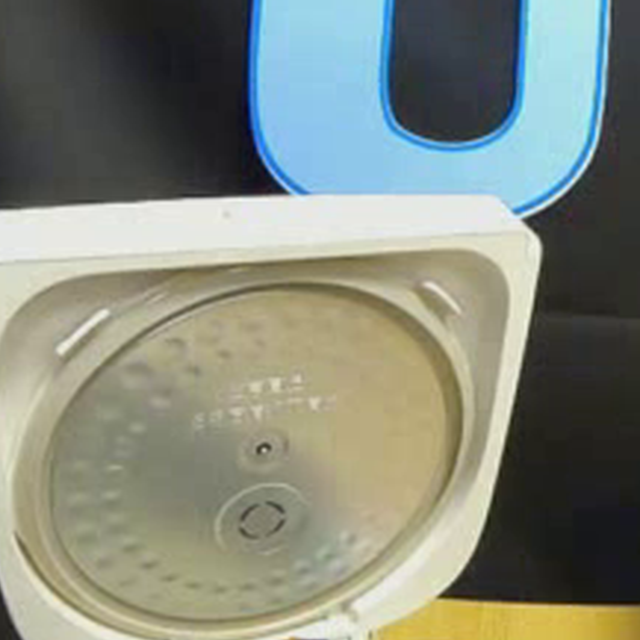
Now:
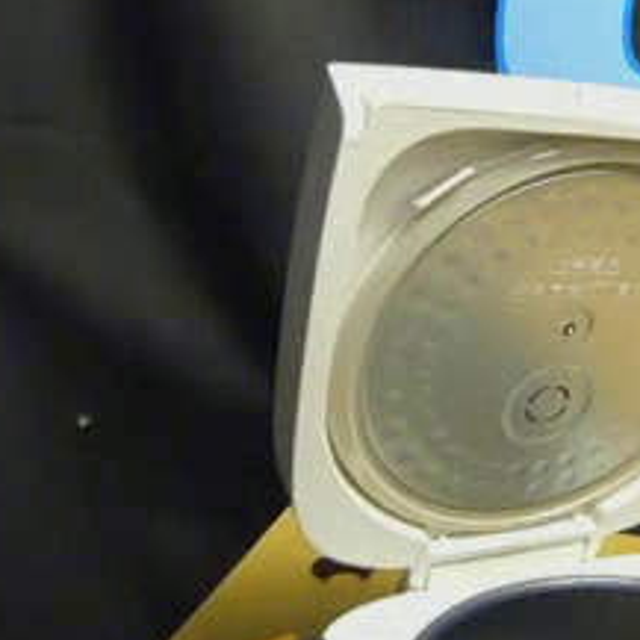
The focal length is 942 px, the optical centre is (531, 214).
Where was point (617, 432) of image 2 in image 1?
[351, 535]
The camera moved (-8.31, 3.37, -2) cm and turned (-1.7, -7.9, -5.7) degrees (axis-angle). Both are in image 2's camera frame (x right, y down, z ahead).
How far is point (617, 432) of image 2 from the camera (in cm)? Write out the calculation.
Match in image 1: (351, 535)
Lens distortion: too large to triangulate
Depth ≈ 44.4 cm
